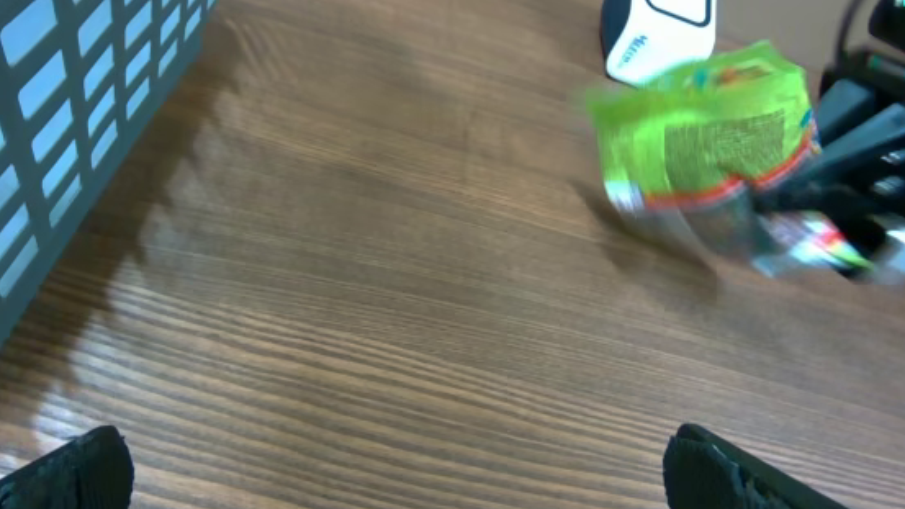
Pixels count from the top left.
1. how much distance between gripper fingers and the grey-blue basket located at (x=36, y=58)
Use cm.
17cm, roughly.
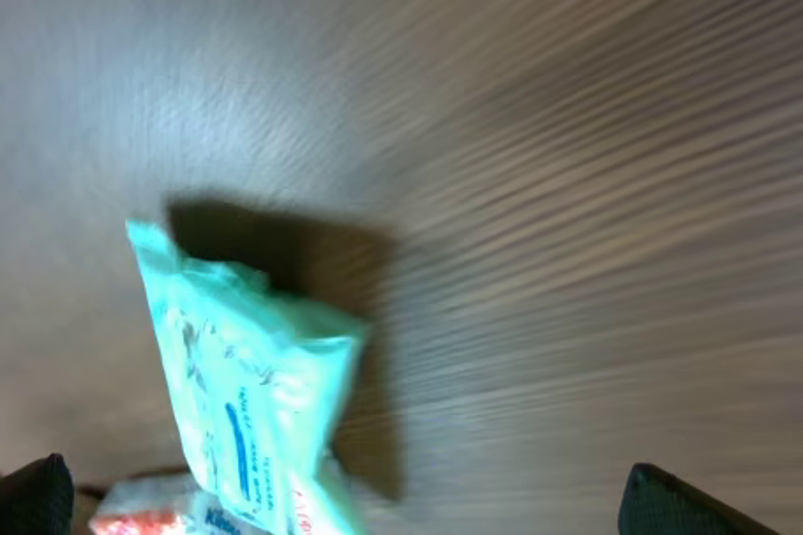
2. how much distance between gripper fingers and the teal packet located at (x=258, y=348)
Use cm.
6cm, roughly.
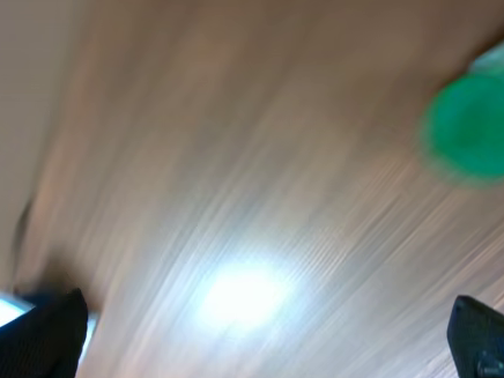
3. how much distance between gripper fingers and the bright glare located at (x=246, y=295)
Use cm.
33cm, roughly.
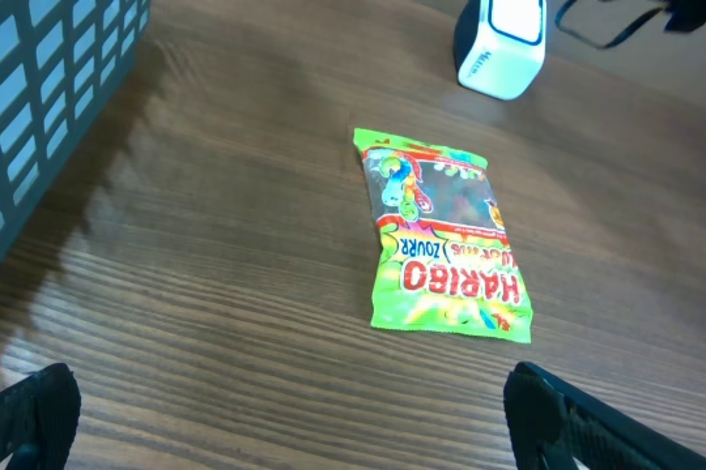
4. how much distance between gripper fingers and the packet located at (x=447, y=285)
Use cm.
25cm, roughly.
